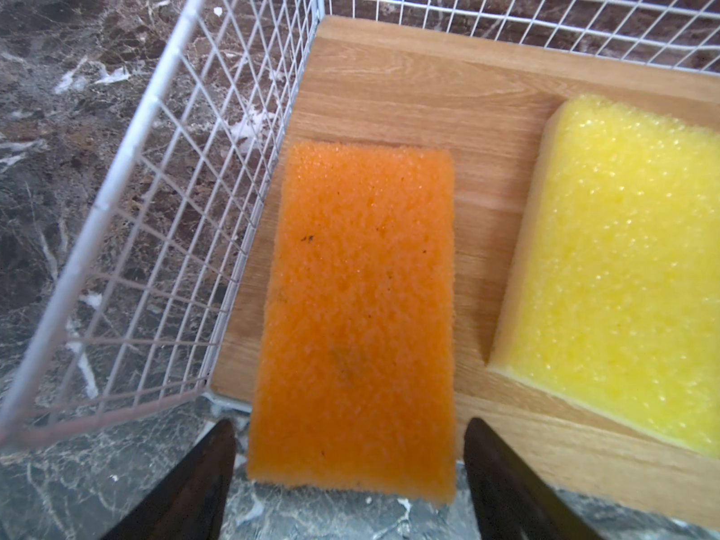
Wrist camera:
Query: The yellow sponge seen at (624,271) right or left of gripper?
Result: right
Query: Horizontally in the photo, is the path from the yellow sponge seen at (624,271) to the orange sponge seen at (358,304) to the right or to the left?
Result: left
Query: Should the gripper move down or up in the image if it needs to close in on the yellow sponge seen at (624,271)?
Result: up
